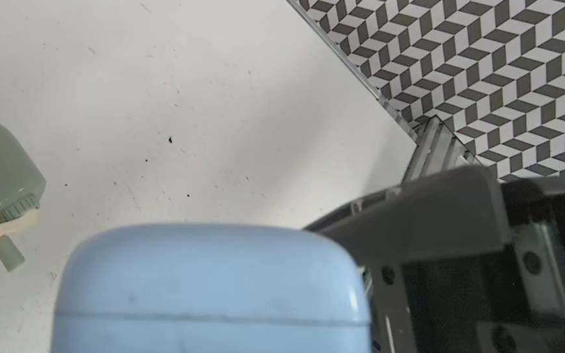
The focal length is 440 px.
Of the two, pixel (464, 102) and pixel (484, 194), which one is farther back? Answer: Pixel (464, 102), I'd say.
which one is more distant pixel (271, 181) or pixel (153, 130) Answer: Farther: pixel (271, 181)
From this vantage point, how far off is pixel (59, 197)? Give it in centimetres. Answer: 36.6 centimeters or so.
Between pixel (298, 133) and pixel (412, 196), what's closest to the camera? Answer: Going with pixel (412, 196).
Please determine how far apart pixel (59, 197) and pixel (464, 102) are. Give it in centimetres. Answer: roughly 59.8 centimeters
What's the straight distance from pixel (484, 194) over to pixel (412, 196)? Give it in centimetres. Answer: Roughly 1.6 centimeters.
